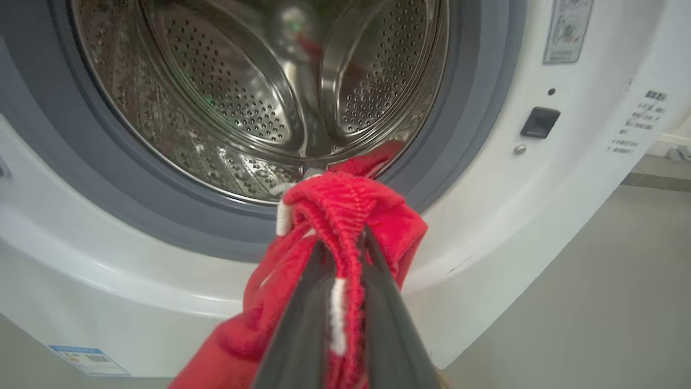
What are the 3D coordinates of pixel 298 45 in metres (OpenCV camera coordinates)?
(-0.088, -0.294, 0.464)

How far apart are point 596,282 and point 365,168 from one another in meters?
0.869

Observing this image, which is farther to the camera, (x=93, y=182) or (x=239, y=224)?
(x=239, y=224)

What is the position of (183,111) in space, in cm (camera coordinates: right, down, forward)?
(-31.4, -18.8, 49.3)

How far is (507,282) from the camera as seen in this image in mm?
301

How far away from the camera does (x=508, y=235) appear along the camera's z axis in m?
0.247

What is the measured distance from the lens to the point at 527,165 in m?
0.217

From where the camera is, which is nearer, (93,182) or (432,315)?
(93,182)

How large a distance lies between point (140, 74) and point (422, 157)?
0.478 m

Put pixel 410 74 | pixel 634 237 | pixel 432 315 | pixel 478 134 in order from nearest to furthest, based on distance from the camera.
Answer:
pixel 478 134, pixel 432 315, pixel 410 74, pixel 634 237

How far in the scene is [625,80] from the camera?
6.37 inches

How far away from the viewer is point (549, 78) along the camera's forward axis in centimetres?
17.5

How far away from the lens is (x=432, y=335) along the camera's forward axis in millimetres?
380

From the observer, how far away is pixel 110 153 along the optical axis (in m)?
0.217

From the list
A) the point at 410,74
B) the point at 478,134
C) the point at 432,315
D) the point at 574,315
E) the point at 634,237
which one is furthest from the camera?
the point at 634,237

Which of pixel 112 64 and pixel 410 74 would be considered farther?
pixel 410 74

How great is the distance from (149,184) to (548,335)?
0.798 meters

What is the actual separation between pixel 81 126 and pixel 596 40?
0.372 m

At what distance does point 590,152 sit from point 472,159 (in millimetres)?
86

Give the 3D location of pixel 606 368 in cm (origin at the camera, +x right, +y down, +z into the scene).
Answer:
(56.4, 34.6, 53.9)

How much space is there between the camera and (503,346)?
1.822 feet

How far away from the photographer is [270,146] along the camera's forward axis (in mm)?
579

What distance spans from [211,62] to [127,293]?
42.2 centimetres
